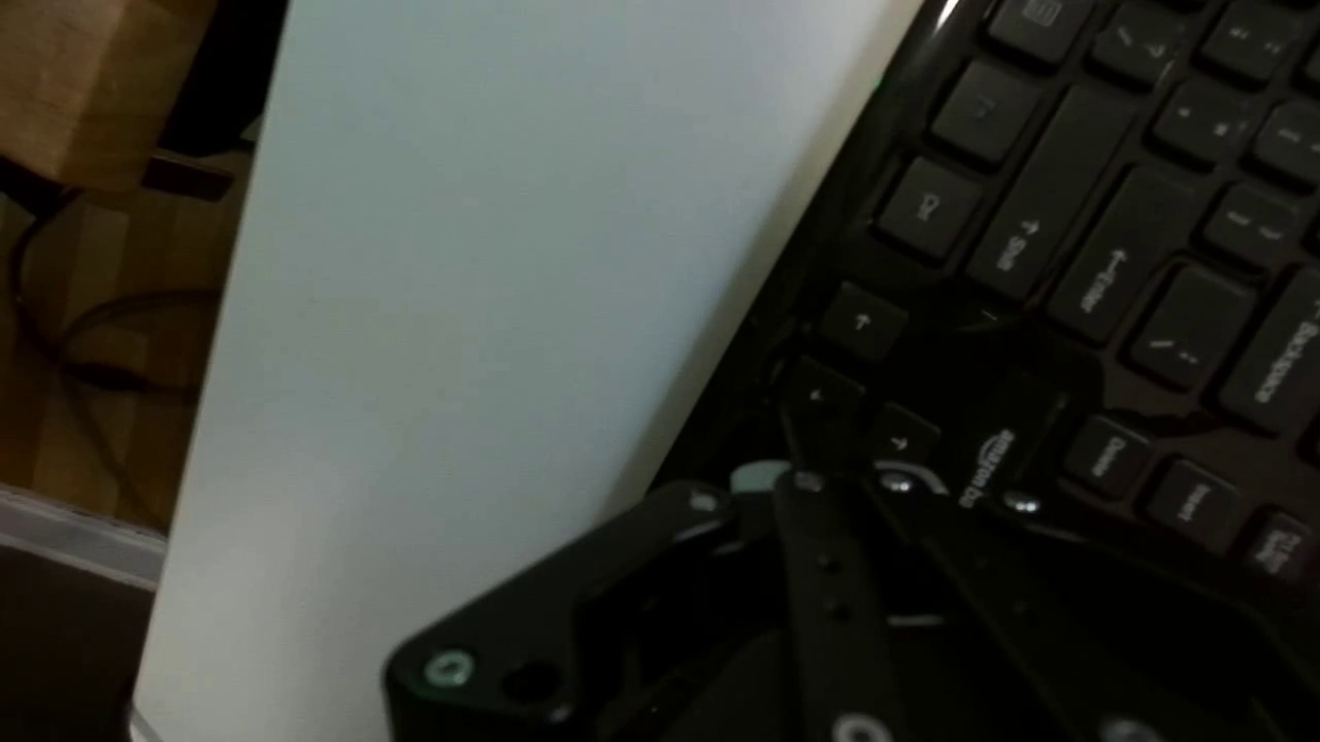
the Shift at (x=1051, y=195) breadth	1.4 centimetres
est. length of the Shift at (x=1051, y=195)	4.6 centimetres
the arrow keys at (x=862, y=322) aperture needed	1.7 centimetres
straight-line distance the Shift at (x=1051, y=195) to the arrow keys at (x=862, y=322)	4.8 centimetres
